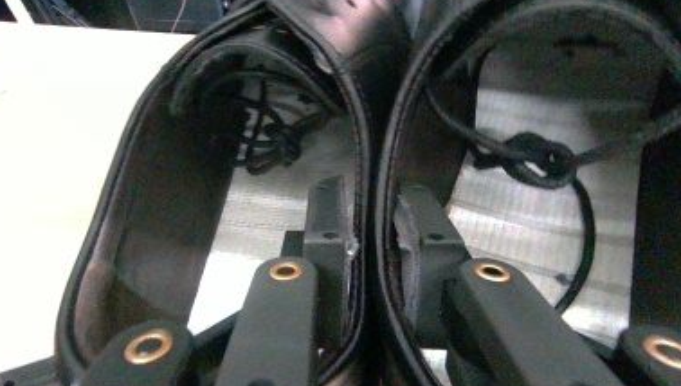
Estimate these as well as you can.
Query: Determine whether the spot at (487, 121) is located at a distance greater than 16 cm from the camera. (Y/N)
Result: Y.
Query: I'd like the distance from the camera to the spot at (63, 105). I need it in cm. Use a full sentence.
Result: The spot at (63, 105) has a depth from the camera of 29.7 cm.
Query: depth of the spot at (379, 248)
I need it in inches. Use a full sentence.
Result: The camera sees the spot at (379, 248) at a depth of 3.4 in.
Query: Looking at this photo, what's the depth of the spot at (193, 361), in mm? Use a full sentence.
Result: From the lens, the spot at (193, 361) is about 57 mm away.
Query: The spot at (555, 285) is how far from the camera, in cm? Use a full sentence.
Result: The depth of the spot at (555, 285) is 19.1 cm.
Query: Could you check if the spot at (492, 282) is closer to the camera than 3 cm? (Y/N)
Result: N.
